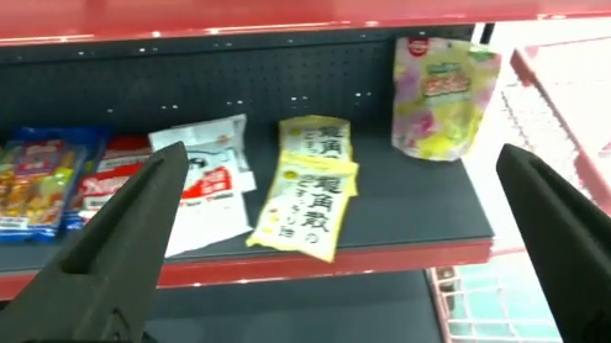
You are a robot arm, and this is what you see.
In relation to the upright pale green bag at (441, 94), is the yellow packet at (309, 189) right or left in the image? left
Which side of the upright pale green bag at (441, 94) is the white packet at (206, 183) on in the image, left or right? left
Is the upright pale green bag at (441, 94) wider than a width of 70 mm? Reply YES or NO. YES
